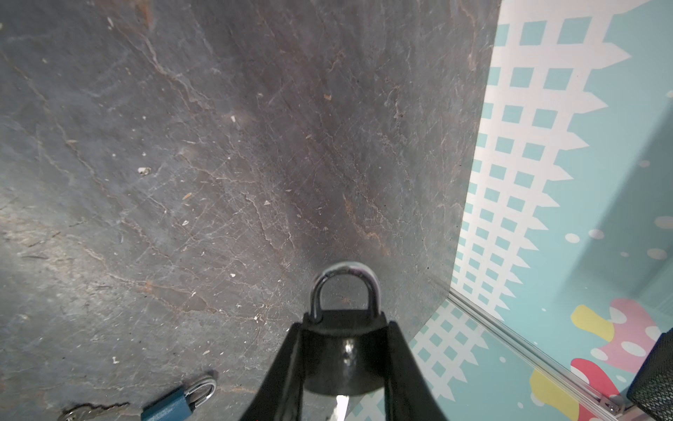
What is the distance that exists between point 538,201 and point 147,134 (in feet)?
2.063

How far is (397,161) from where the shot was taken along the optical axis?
33.4 centimetres

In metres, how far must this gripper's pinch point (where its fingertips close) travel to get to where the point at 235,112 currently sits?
0.167

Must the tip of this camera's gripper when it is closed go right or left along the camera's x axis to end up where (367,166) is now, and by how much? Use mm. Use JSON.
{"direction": "right", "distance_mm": 35}

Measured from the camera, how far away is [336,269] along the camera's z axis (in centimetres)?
8.5

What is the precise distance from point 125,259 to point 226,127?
0.117 m

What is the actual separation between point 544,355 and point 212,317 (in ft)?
2.814

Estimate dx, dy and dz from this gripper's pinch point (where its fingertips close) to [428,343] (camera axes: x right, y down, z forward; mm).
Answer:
(281, 365, 653)

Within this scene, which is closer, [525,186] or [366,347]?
[366,347]

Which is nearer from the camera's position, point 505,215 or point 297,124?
point 297,124

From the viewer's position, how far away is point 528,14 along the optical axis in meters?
0.364

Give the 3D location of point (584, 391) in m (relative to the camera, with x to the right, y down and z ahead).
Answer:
(0.611, 0.442, 0.589)

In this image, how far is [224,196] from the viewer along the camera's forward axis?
0.656ft

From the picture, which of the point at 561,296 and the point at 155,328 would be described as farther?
the point at 561,296

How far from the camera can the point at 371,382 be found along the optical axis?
0.264ft

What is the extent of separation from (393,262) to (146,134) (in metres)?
0.398

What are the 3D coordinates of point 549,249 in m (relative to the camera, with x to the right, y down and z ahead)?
(0.456, 0.095, 0.514)

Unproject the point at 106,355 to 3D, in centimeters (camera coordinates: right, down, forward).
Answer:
(-18.8, 11.3, 18.8)

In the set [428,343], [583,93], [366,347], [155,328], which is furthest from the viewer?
[428,343]

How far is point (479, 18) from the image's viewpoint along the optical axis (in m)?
0.330

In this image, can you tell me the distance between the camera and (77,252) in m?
0.154

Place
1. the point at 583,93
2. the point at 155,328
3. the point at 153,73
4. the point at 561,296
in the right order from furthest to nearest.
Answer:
the point at 561,296, the point at 583,93, the point at 155,328, the point at 153,73

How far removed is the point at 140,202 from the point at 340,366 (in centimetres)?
17.4

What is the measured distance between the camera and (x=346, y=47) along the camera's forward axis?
0.721 feet

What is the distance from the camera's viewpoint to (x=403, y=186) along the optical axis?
36.8 centimetres

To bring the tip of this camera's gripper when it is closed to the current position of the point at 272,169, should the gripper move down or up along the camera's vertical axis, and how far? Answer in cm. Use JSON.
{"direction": "up", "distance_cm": 8.0}

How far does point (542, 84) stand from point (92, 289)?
2.006 feet
